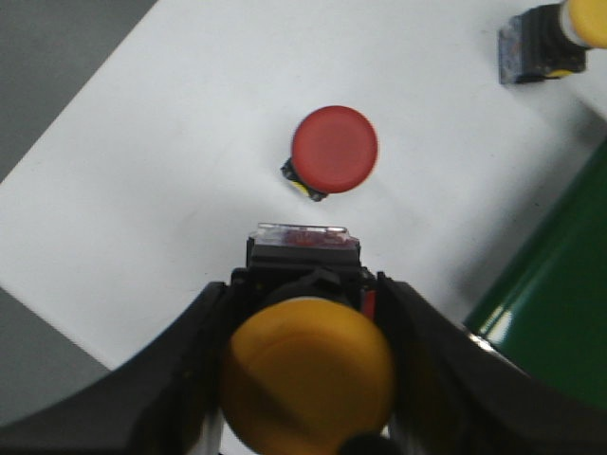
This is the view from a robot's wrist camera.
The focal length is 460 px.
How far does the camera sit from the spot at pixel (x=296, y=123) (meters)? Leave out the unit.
0.273

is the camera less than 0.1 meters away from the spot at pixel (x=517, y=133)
No

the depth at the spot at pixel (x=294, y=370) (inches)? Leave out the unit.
3.7

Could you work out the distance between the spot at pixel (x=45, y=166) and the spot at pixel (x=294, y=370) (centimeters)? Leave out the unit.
22.7

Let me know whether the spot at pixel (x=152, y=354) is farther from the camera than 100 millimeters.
No

